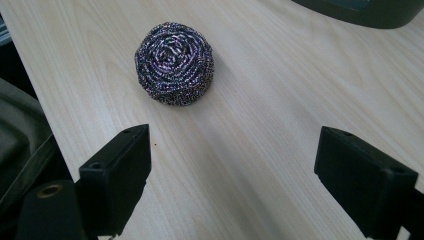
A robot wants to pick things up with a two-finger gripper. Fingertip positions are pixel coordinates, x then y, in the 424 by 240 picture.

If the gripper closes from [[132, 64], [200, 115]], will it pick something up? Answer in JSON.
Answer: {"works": true}

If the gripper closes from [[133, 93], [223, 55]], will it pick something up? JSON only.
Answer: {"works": true}

